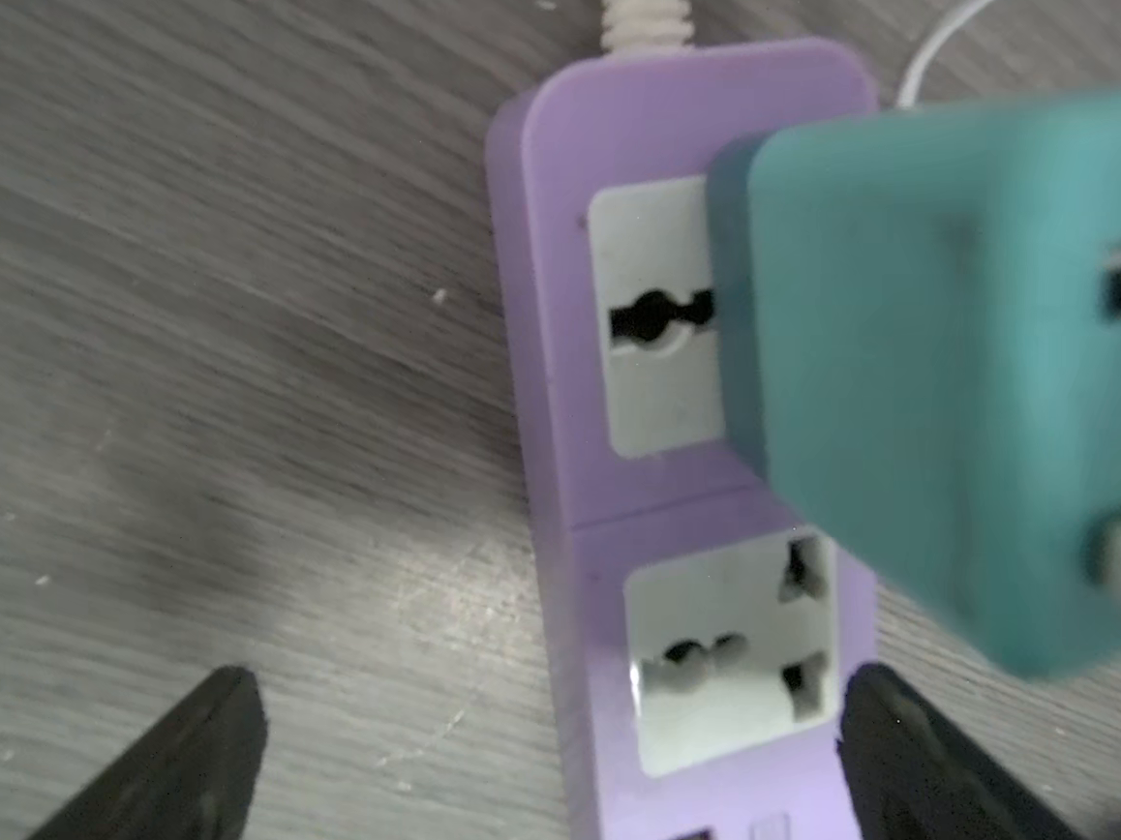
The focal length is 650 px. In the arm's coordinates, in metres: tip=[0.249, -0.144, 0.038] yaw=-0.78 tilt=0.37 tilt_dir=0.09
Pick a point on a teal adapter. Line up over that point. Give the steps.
Teal adapter: pixel (1015, 284)
Spot straight below the gripper: (506, 608)
Error right in the picture ~ 0.019 m
Error up in the picture ~ 0.063 m
Picture right, in the arm's axes = (cos(yaw), sin(yaw)) = (cos(-0.78), sin(-0.78)) = (0.711, -0.703)
Picture up, in the arm's axes = (-sin(yaw), cos(yaw)) = (0.703, 0.711)
Move = error right * picture right + error up * picture up = 0.019 * (0.711, -0.703) + 0.063 * (0.703, 0.711) = (0.058, 0.031) m
New position = tip + move = (0.249, -0.144) + (0.058, 0.031) = (0.307, -0.113) m
Distance to move = sqrt(0.058**2 + 0.031**2) = 0.066 m
Lined up before moving (within 0.02 m)? 0.066 >= 0.02, so no
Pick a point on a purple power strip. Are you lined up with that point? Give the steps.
Purple power strip: pixel (621, 123)
Spot straight below the gripper: (506, 608)
Error right in the picture ~ 0.009 m
Error up in the picture ~ 0.076 m
Picture right, in the arm's axes = (cos(yaw), sin(yaw)) = (cos(-0.78), sin(-0.78)) = (0.711, -0.703)
Picture up, in the arm's axes = (-sin(yaw), cos(yaw)) = (0.703, 0.711)
Move = error right * picture right + error up * picture up = 0.009 * (0.711, -0.703) + 0.076 * (0.703, 0.711) = (0.060, 0.048) m
New position = tip + move = (0.249, -0.144) + (0.060, 0.048) = (0.309, -0.096) m
Distance to move = sqrt(0.060**2 + 0.048**2) = 0.077 m
Lined up (within 0.02 m)? 0.077 >= 0.02, so no
